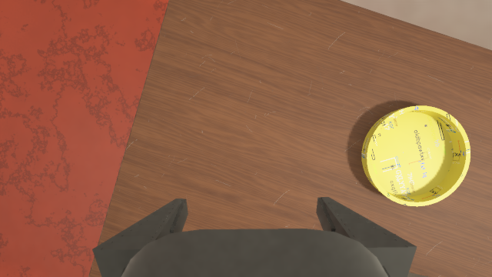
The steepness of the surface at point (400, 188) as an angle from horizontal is 0 deg.
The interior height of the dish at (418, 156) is 0.6 in.
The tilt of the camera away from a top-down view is 5 deg.
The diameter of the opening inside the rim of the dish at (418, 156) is 4.0 in.
